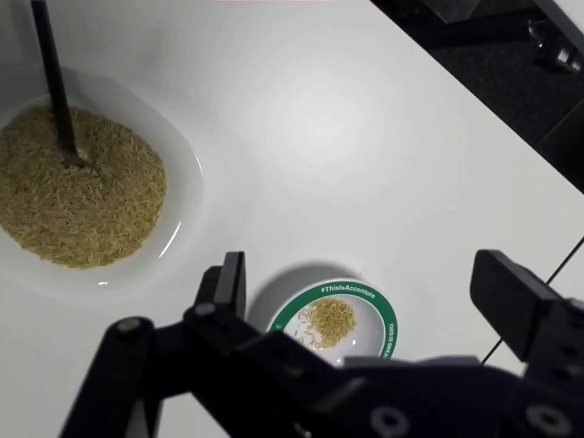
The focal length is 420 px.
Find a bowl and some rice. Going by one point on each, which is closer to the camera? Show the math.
Bowl: at (370, 341), depth ≈ 51.1 cm
Rice: at (76, 213), depth ≈ 39.8 cm
Depths: 39.8 < 51.1
Answer: rice
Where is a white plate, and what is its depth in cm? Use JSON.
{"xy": [16, 90], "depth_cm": 35.0}
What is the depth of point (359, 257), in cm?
50.9
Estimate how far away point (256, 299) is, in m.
0.495
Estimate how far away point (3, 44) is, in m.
0.360
